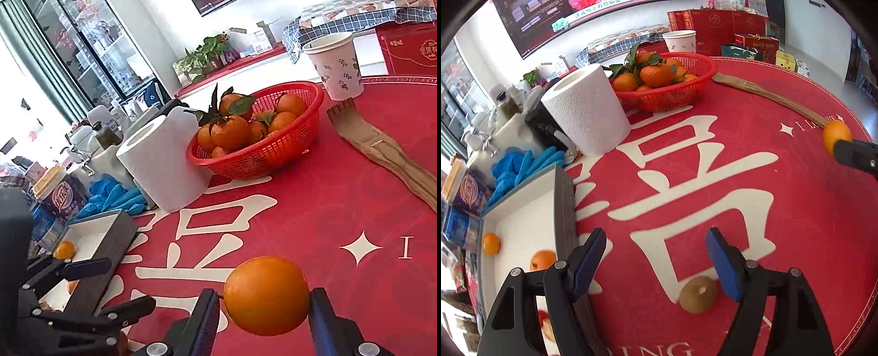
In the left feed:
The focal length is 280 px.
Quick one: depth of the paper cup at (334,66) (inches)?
The camera is 12.6in from the paper cup at (334,66).

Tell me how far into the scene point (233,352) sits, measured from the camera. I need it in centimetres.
I'd say 15.9cm.

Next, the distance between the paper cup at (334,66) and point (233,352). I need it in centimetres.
Around 33.4cm, point to point.

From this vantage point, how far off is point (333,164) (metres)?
Looks like 0.253m.

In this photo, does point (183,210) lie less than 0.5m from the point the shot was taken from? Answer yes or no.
yes

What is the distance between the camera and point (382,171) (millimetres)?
Roughly 211mm.

